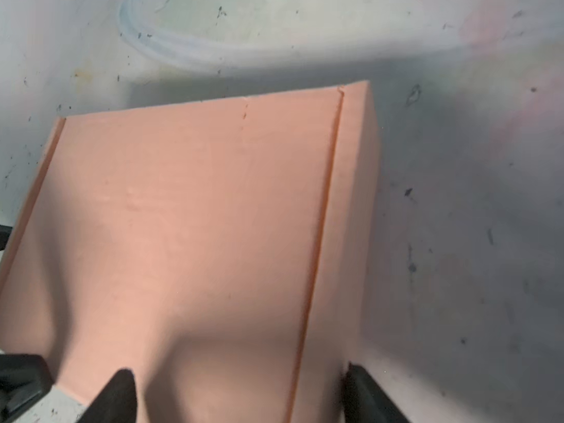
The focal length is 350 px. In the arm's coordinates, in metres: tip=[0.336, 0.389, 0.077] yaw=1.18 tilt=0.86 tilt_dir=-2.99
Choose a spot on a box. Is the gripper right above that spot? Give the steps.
Box: pixel (185, 238)
Going straight down, the gripper lands at: (229, 386)
Offset right in the image ~ -0.017 m
Offset up in the image ~ 0.038 m
Image right, in the arm's axes = (cos(yaw), sin(yaw)) = (cos(1.18), sin(1.18)) = (0.381, 0.925)
Image up, in the arm's axes = (-sin(yaw), cos(yaw)) = (-0.925, 0.381)
Move = offset right * image right + offset up * image up = -0.017 * (0.381, 0.925) + 0.038 * (-0.925, 0.381) = (-0.042, -0.001) m
New position = tip + move = (0.336, 0.389) + (-0.042, -0.001) = (0.294, 0.388) m
Length of the move = sqrt((-0.042)**2 + (-0.001)**2) = 0.042 m
Lined up (within 0.02 m)? 0.042 >= 0.02, so no
